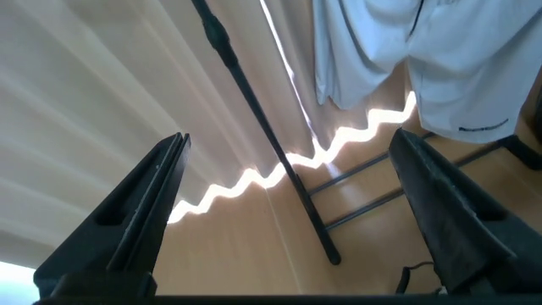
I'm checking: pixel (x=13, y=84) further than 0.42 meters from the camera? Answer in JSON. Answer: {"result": true}
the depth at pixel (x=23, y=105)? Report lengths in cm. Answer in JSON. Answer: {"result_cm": 71.6}
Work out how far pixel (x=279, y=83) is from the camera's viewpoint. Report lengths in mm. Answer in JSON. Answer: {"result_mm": 879}
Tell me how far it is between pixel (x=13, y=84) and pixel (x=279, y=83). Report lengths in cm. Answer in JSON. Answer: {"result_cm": 69.0}
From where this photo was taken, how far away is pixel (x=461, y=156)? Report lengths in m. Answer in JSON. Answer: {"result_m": 1.005}
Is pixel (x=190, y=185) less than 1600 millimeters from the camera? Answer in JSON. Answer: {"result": true}
